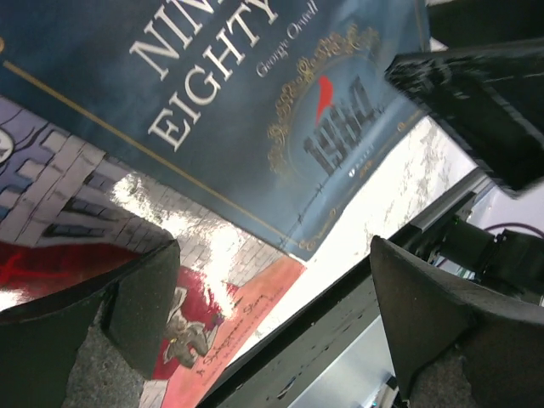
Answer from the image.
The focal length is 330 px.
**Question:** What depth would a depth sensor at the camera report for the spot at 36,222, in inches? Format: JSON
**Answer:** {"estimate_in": 4}

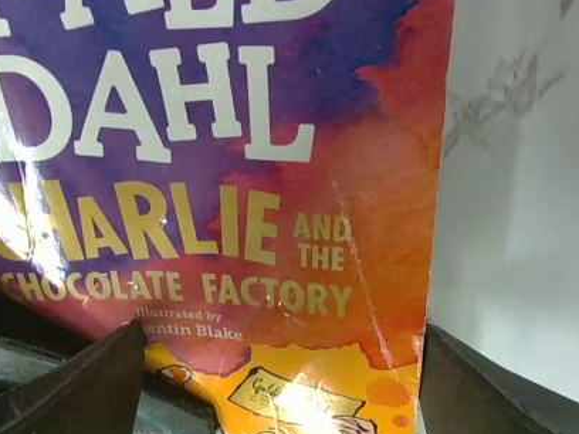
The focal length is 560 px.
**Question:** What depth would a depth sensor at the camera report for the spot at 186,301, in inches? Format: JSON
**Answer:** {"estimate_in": 5}

